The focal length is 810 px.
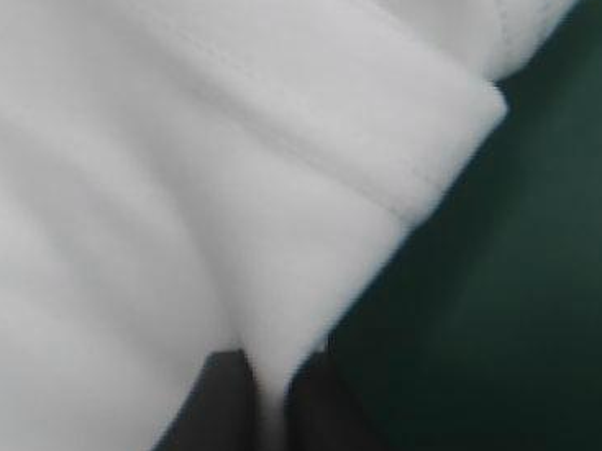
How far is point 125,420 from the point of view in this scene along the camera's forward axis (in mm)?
145

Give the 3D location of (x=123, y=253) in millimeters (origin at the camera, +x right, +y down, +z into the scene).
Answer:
(-33, 5, 149)

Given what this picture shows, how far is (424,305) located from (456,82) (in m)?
0.040

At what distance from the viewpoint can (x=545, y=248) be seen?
5.46 inches

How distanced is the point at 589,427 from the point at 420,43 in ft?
0.220

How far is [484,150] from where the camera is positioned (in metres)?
0.145

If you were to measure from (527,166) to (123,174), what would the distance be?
0.237ft

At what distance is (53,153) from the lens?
0.155 m

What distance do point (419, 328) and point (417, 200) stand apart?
0.026 meters

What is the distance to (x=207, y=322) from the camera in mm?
142

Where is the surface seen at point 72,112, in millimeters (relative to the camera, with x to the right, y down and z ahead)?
(-44, -22, 155)

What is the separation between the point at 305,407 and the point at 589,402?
0.057 metres

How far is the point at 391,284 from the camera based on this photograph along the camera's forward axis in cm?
14.7

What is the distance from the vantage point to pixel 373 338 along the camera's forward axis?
0.483 ft

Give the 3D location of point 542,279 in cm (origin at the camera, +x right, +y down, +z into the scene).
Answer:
(4.0, 0.9, 13.8)

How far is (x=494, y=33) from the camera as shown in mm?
130

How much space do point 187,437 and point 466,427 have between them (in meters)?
0.063

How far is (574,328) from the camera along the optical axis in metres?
0.136
